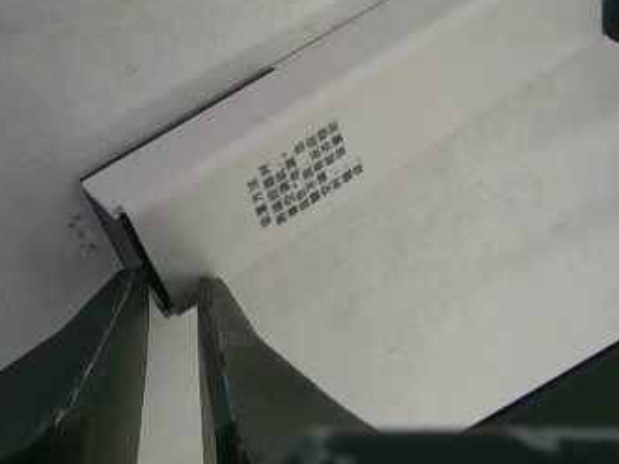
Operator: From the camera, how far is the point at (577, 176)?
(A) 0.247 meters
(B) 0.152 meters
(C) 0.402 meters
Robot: A
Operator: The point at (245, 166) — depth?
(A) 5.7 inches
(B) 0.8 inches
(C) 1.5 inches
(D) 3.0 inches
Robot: A
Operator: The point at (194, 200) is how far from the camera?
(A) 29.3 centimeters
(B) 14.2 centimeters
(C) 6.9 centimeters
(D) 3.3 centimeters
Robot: B
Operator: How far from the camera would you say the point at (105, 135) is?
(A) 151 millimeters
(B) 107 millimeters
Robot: A
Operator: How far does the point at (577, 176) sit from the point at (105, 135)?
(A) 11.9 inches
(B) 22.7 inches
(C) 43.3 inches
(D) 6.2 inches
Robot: D
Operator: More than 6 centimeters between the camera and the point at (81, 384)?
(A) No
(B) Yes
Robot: B
